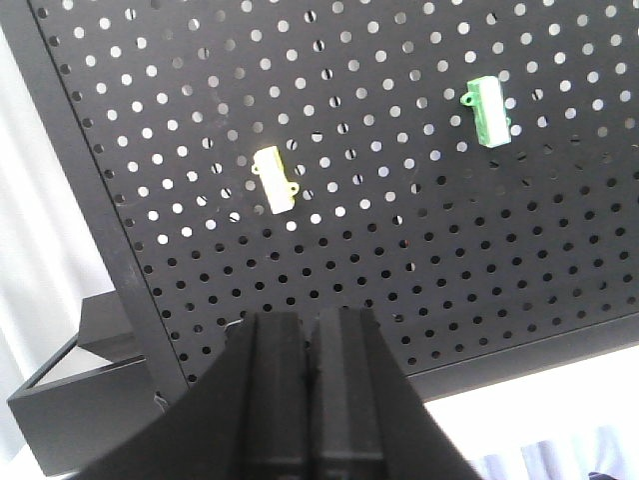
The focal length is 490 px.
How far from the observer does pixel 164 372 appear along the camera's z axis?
314mm

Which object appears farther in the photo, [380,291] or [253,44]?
[380,291]

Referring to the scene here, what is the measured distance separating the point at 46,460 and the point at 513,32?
0.424 metres

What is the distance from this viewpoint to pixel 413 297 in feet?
1.004

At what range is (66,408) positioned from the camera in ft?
1.170

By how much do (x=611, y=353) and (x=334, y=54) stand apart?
0.253 m

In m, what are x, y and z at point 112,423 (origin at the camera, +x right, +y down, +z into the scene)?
(-0.142, 0.149, 0.360)

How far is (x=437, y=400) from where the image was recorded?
0.323 metres

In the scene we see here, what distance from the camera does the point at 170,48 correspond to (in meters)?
0.272

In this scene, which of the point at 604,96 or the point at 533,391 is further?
the point at 533,391

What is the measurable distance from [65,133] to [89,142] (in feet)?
0.044

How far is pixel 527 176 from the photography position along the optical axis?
0.288m

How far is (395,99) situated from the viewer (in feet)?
0.911

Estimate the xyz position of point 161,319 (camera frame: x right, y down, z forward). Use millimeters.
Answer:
(-92, 63, 307)

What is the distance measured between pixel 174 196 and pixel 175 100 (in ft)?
0.181

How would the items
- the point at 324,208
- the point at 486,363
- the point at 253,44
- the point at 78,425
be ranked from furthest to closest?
1. the point at 78,425
2. the point at 486,363
3. the point at 324,208
4. the point at 253,44

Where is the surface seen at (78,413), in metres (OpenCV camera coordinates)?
(-0.166, 0.141, 0.358)

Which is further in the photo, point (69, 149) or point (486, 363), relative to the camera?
point (486, 363)

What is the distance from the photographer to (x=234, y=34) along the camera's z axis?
271mm

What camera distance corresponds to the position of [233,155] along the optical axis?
286mm

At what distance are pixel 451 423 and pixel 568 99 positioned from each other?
0.206 metres

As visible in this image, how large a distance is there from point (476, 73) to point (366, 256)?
0.397 ft

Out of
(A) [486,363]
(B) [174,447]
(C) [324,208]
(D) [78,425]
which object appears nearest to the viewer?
(B) [174,447]
